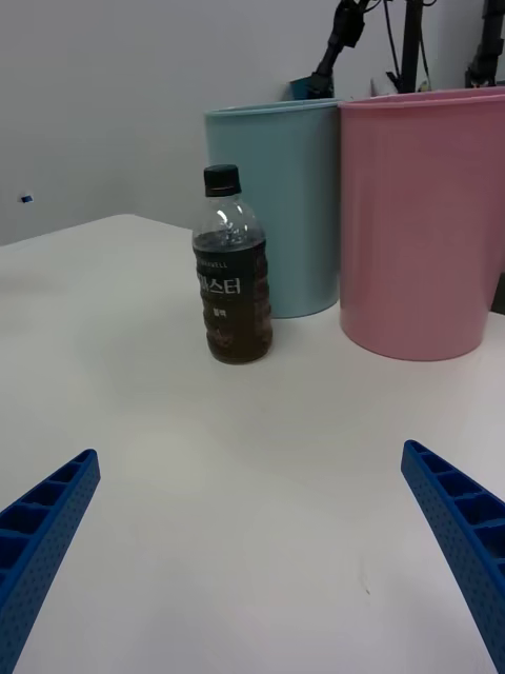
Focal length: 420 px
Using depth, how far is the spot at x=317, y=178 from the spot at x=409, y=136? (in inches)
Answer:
Measured in 3D, the distance from the spot at x=317, y=178 to the spot at x=409, y=136 is 4.9 inches.
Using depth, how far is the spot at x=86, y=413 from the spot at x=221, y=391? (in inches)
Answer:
Measured in 3D, the distance from the spot at x=86, y=413 to the spot at x=221, y=391 is 4.8 inches.
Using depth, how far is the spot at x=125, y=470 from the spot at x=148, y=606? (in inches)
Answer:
Measured in 3D, the distance from the spot at x=125, y=470 to the spot at x=148, y=606 is 4.1 inches.
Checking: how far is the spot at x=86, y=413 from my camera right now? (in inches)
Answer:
From the lens, the spot at x=86, y=413 is about 14.6 inches away.
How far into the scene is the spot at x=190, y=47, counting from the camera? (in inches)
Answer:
Along the camera's viewing axis, the spot at x=190, y=47 is 59.5 inches out.
